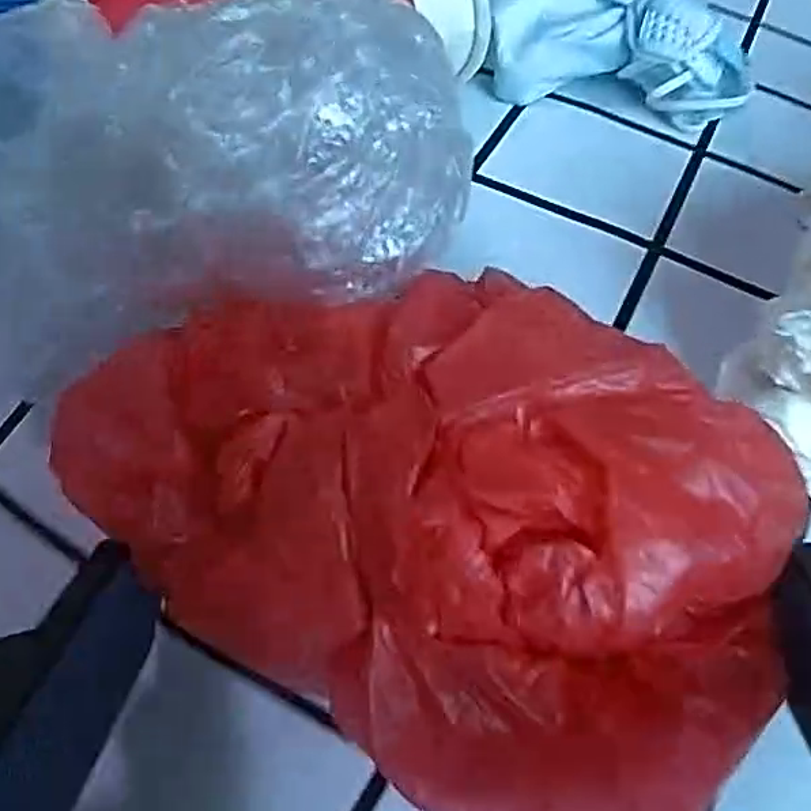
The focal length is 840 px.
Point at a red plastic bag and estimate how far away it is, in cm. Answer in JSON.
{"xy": [461, 512], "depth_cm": 8.6}
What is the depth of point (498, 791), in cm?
8.3
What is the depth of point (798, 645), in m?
0.086
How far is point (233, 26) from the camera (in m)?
0.101
